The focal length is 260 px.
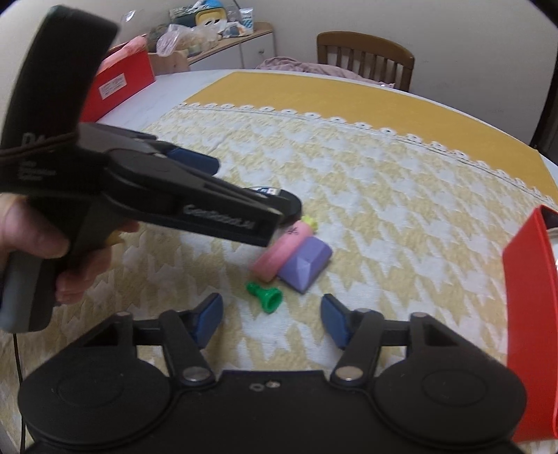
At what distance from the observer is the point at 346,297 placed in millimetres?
170

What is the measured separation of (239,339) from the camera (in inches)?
6.21

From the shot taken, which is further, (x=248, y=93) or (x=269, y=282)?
(x=248, y=93)

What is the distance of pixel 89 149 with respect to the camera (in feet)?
0.258

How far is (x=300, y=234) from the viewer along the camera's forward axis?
7.39 inches

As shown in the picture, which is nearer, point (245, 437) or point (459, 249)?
point (245, 437)

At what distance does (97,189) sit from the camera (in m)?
0.087

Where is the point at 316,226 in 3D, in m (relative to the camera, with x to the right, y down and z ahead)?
(0.033, -0.010, 0.203)

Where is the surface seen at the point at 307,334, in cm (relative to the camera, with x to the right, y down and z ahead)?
(2.1, 6.1, 15.7)

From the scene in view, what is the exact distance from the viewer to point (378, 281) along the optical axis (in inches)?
6.87

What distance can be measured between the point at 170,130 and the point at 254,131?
137 mm

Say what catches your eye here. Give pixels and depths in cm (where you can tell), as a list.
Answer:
- red box (530, 314)
- green peg (266, 297): 16.2 cm
- pink tube (281, 253): 18.0 cm
- purple block (305, 264): 17.3 cm

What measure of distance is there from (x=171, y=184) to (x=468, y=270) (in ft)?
0.723

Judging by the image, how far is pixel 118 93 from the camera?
477 millimetres

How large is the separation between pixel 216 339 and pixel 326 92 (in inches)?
15.67

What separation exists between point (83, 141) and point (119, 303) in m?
0.141

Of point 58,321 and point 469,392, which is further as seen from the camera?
point 58,321

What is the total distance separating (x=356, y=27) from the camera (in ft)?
2.471
